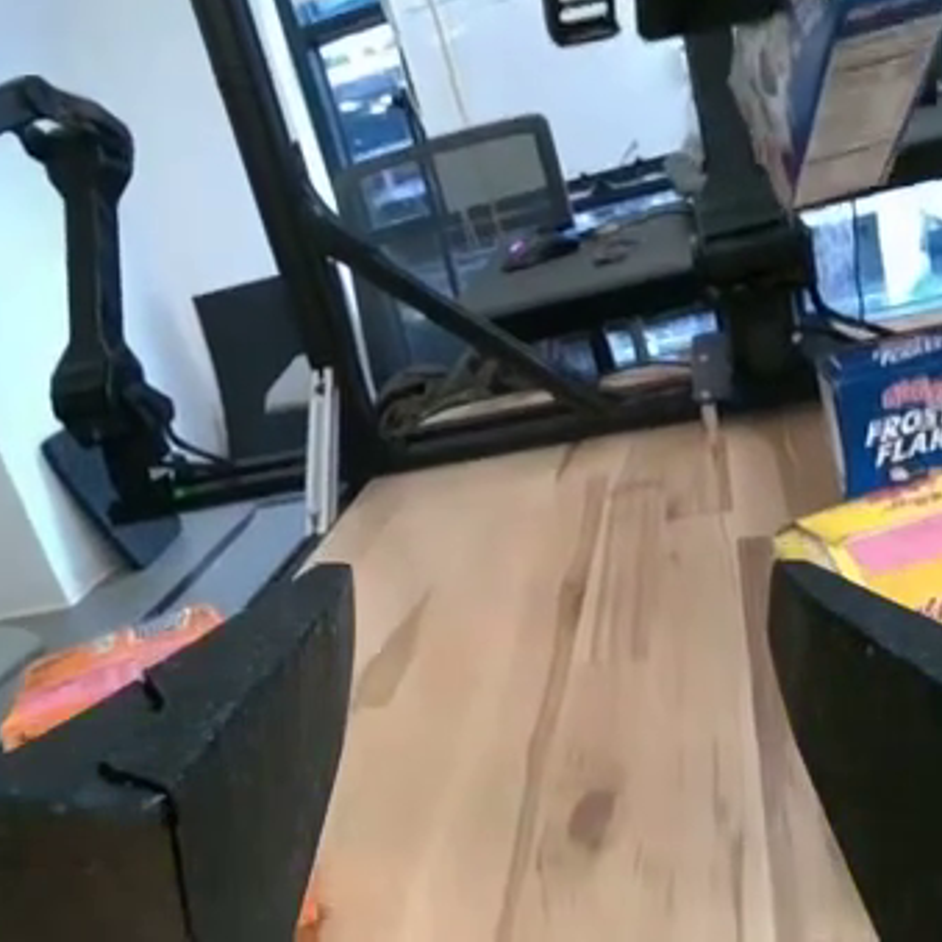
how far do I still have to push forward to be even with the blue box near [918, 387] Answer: Approx. 27.0 centimetres
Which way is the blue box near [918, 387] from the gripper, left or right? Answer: Right
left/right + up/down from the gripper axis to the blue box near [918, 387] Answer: 17.1 centimetres right; 5.6 centimetres down
